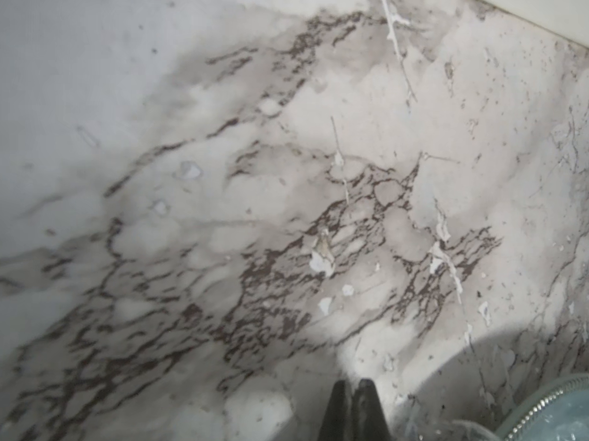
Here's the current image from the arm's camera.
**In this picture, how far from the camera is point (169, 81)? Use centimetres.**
8.6

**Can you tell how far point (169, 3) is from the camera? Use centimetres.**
8.7

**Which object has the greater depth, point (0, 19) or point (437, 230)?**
point (437, 230)

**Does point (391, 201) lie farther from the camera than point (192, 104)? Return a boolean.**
true

